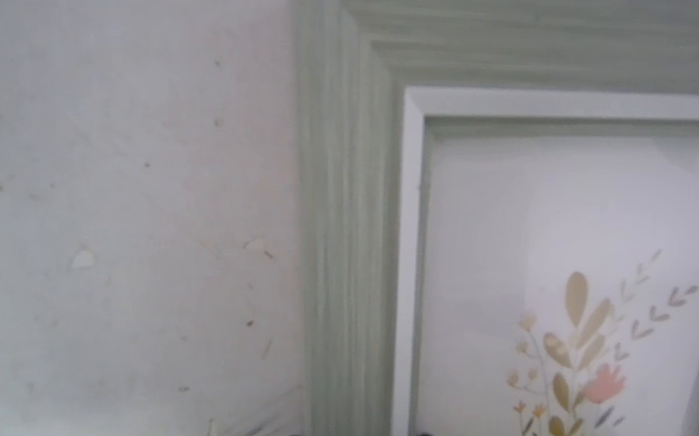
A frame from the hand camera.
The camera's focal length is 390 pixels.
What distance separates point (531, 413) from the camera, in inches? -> About 3.8 in from the camera.
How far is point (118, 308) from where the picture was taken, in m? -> Estimated at 0.083 m.
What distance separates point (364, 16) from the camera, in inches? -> 2.6 in or so.
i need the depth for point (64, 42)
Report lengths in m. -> I'd say 0.072 m.
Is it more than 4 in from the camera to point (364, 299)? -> nope
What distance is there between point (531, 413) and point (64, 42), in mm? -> My estimate is 125 mm.
